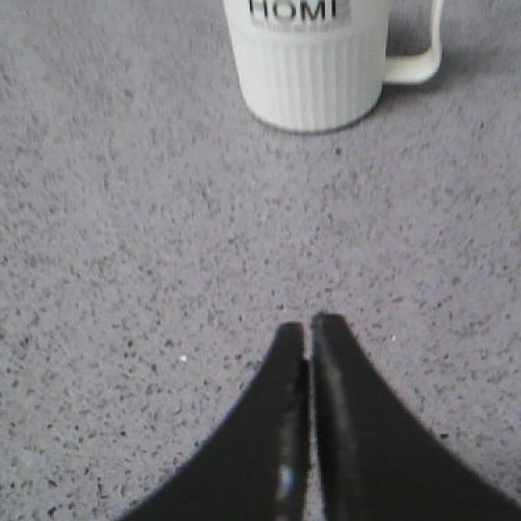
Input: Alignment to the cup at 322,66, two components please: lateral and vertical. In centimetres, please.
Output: 0.8 right, 2.3 up
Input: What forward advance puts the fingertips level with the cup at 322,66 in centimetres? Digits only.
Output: 18.9
